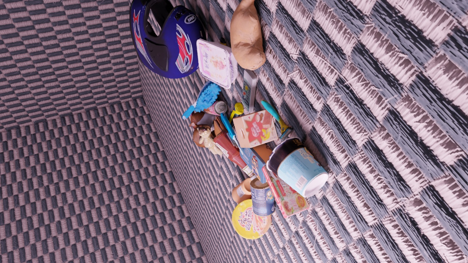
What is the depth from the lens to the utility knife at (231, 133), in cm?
115.9
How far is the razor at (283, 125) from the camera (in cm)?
91.6
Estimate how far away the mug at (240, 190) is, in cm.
126.1
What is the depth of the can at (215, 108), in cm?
134.2
